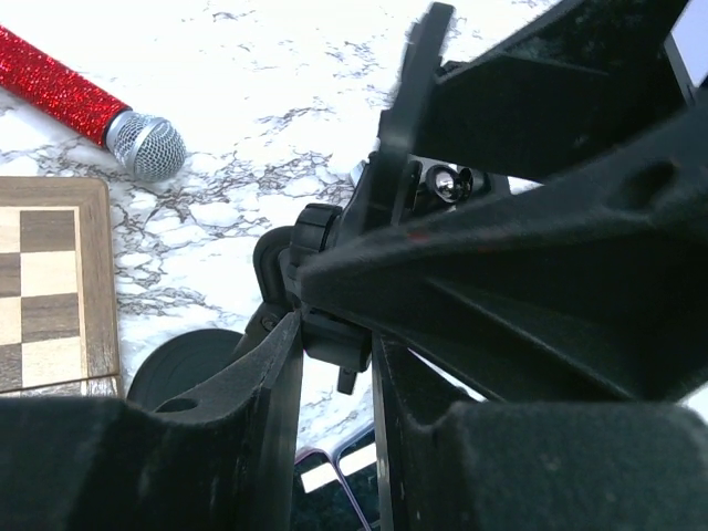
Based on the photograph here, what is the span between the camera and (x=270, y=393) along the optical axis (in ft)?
0.27

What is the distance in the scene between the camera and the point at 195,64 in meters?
0.41

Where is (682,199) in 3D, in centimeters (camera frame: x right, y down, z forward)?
(4.4, -1.0, 5.8)

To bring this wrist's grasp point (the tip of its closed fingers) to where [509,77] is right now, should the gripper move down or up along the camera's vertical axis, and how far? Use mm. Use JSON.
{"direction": "up", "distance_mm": 79}

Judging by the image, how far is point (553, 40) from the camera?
125 millimetres

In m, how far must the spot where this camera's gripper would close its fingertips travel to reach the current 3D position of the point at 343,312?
0.04

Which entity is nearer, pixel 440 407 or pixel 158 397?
pixel 440 407

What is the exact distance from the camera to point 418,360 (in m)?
0.10

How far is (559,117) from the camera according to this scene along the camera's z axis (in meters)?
0.14

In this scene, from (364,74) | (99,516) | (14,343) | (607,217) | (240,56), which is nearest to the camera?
(99,516)

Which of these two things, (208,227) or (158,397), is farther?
(208,227)

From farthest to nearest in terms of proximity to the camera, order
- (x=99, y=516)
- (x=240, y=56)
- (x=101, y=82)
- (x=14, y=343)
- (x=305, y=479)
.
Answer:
1. (x=240, y=56)
2. (x=101, y=82)
3. (x=305, y=479)
4. (x=14, y=343)
5. (x=99, y=516)

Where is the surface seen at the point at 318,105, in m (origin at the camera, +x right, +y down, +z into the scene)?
(-0.041, -0.173, 0.453)

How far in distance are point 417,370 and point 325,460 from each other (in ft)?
0.90

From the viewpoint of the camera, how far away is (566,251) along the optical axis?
7.4cm

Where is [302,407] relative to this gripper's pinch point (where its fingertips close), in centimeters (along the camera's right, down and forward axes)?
(-3.8, 9.2, 20.2)

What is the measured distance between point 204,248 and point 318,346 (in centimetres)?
25.1

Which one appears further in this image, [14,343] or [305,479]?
[305,479]

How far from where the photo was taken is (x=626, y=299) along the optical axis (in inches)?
3.11

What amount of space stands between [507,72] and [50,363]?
11.78 inches

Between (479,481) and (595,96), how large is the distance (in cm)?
13.7

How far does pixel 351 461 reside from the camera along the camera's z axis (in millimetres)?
345

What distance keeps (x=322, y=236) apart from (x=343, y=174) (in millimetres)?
312

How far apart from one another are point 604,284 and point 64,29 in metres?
0.46

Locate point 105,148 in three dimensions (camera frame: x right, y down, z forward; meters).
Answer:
(-0.203, -0.099, 0.347)

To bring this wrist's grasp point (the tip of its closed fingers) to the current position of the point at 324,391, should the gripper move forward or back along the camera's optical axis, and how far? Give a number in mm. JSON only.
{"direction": "forward", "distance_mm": 213}

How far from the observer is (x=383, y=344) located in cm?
11.2
